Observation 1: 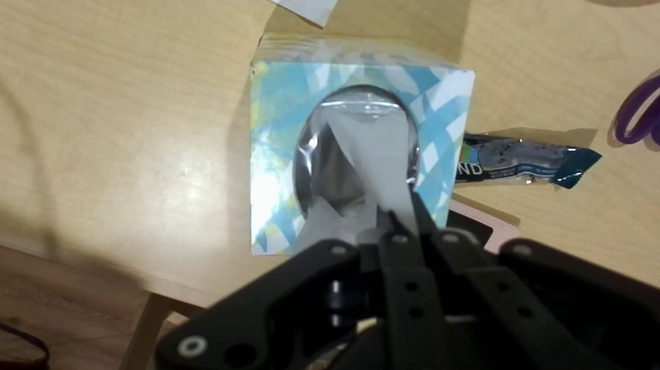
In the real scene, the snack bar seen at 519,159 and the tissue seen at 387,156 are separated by 8.7 in, point to point.
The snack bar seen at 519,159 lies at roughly 14.6 in from the camera.
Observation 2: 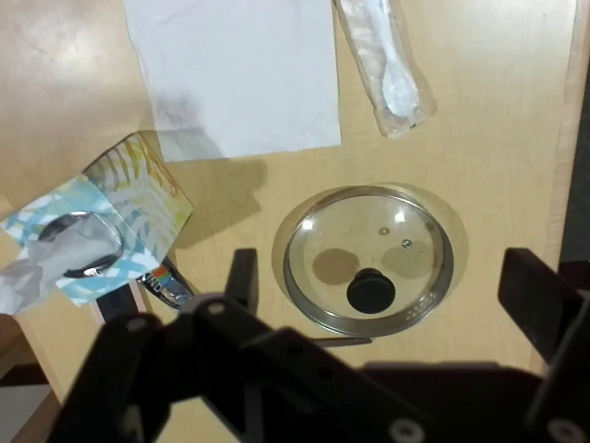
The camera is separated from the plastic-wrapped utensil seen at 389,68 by 18.0 in.
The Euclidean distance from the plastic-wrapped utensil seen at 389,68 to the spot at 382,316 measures 12.8 in.
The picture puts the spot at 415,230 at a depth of 21.8 in.
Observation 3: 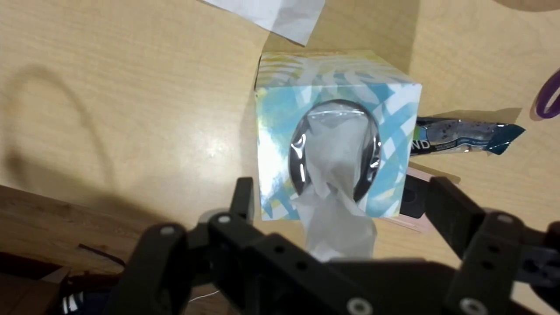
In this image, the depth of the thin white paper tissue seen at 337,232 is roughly 6.8 in.
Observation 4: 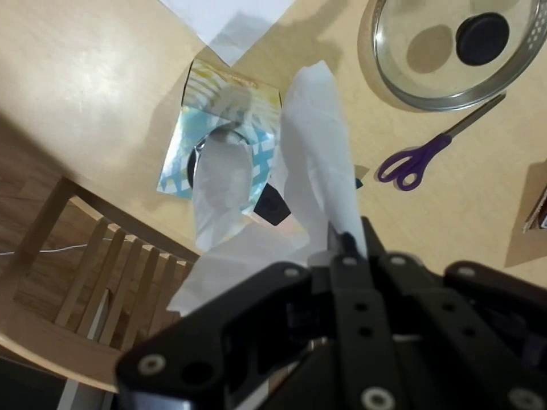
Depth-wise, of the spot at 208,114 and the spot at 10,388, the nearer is the spot at 208,114.
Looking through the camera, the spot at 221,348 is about 3.6 in away.
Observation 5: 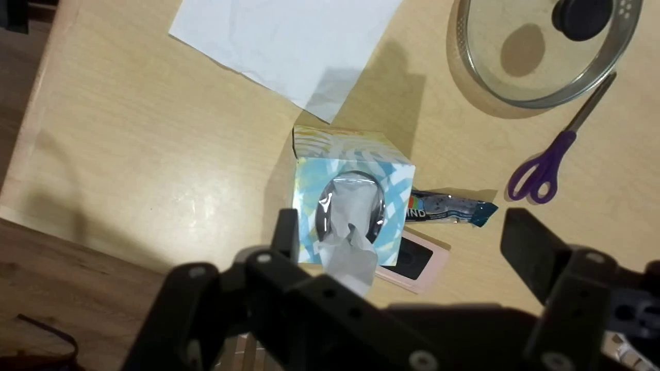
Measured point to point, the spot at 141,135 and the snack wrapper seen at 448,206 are 15.5 in apart.
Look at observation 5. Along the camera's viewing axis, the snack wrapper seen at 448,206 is 20.0 in out.
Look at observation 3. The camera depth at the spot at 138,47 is 12.6 in.
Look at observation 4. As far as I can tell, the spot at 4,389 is 82.1 in from the camera.
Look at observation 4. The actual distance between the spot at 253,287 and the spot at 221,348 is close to 0.9 in.
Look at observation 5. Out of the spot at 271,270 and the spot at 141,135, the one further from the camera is the spot at 141,135.
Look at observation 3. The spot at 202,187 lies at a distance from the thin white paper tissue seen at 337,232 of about 10.3 in.
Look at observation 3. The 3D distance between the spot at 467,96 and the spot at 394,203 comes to 7.2 in.
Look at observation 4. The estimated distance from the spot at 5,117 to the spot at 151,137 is 7.1 in.
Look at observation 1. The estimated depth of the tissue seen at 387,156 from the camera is 7.7 in.
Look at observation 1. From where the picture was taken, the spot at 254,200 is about 9.3 in away.
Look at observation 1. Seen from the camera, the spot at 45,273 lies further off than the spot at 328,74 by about 42.5 in.
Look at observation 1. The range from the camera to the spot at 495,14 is 13.1 in.
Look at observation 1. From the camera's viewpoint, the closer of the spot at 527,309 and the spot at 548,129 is the spot at 527,309.
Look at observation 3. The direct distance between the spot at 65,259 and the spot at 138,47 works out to 61.9 in.
